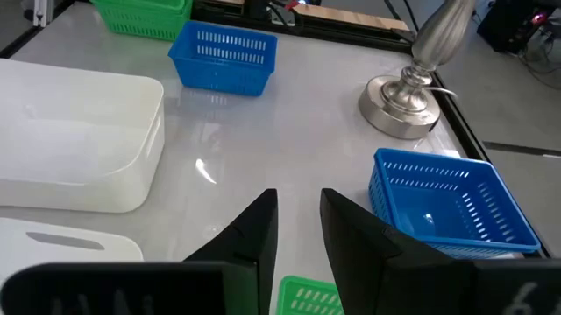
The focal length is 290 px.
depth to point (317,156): 40cm
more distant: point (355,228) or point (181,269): point (355,228)
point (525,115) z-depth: 224cm
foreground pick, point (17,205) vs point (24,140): point (17,205)
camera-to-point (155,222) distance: 30cm
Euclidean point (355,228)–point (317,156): 33cm
